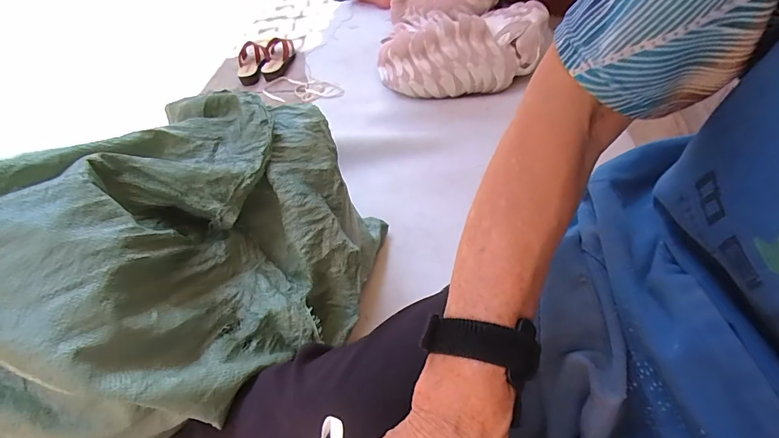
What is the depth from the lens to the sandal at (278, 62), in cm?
142.1
